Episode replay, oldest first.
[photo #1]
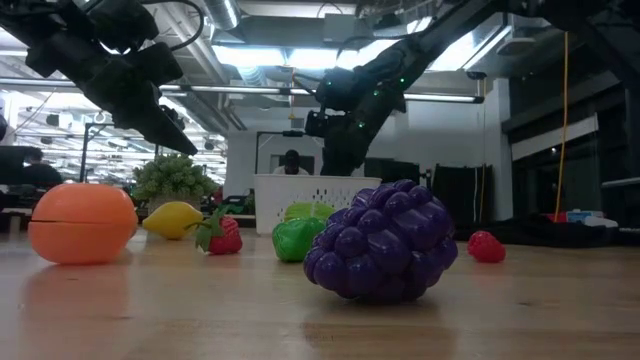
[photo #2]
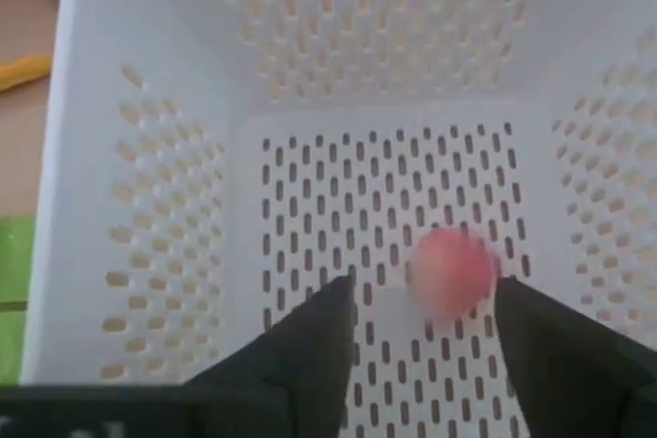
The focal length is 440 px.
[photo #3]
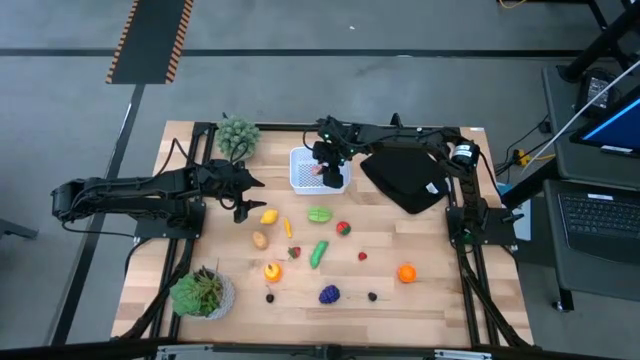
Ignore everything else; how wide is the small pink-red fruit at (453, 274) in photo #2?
32 millimetres.
